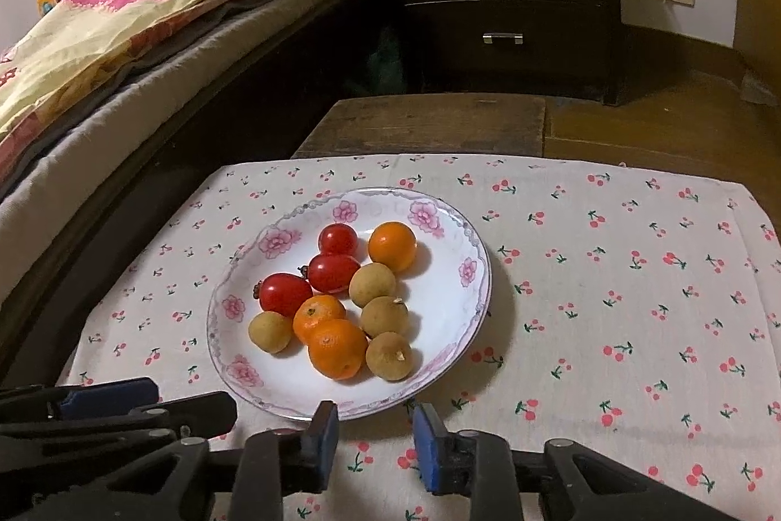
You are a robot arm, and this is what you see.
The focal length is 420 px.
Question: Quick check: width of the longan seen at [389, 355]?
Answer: 0.026 m

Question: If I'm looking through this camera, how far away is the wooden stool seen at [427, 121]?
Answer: 0.432 m

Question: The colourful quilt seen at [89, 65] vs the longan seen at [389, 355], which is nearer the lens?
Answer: The longan

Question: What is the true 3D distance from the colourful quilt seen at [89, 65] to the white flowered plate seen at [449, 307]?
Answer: 0.439 m

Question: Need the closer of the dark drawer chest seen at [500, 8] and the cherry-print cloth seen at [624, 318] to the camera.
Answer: The cherry-print cloth

